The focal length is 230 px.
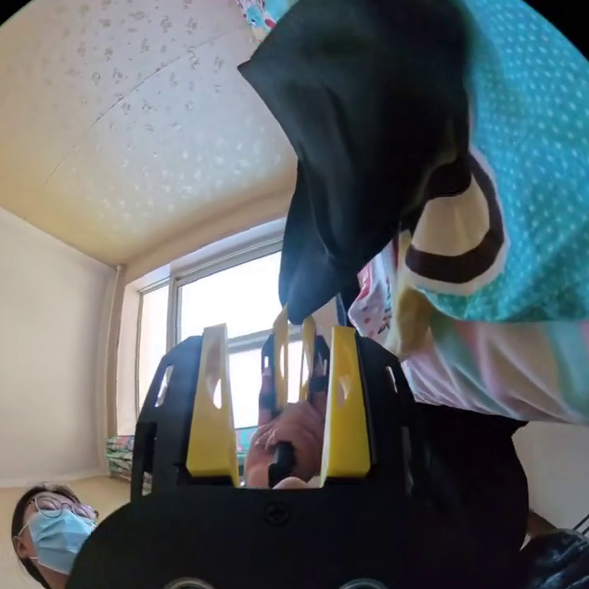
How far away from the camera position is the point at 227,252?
6.407 ft

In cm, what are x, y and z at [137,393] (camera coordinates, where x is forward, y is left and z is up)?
(178.0, 151.6, -90.1)

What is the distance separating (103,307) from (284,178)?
215.8 centimetres

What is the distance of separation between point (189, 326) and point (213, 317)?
26.3 cm

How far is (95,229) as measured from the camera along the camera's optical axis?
1.618 meters

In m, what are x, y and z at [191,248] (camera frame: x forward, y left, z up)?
(1.906, 0.883, 0.420)

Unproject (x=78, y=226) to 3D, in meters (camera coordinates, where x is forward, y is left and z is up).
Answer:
(1.502, 1.896, 0.713)

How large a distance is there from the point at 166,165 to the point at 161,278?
1163mm

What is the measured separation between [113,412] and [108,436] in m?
0.233

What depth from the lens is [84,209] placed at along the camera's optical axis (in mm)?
1394

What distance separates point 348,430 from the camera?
0.064m

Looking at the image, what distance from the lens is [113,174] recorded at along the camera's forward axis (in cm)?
126.7

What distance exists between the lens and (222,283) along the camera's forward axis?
76.38 inches

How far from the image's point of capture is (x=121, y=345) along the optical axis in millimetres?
1840

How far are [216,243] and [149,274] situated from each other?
0.811 metres

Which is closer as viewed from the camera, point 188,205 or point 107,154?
point 107,154

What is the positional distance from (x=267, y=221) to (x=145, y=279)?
1.382 m

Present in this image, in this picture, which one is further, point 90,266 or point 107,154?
point 90,266

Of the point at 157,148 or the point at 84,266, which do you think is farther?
the point at 84,266

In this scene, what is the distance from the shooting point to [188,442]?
5.6 cm

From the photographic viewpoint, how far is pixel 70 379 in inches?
54.00
